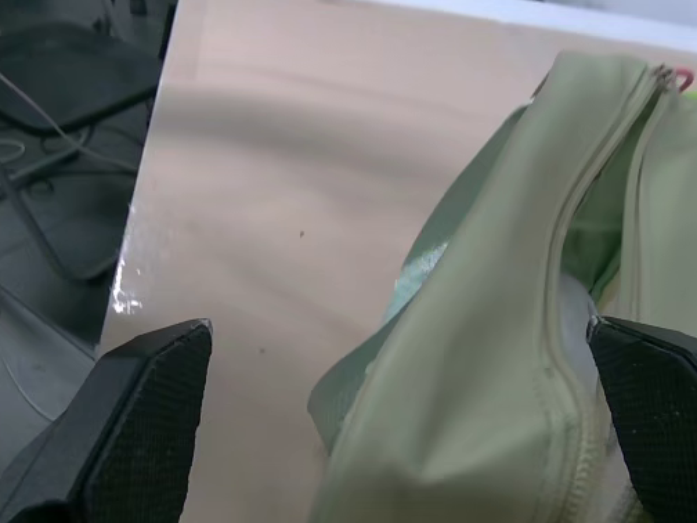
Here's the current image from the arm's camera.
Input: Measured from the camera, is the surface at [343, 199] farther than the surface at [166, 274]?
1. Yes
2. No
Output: 1
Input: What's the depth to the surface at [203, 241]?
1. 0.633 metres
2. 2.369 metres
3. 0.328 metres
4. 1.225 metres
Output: 3
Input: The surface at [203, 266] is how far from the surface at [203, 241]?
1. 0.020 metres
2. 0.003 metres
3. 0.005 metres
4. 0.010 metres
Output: 1
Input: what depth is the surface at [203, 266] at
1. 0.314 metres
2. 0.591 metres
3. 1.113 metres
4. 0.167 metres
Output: 1
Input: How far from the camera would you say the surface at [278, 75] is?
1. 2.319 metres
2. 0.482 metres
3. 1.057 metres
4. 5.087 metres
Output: 2
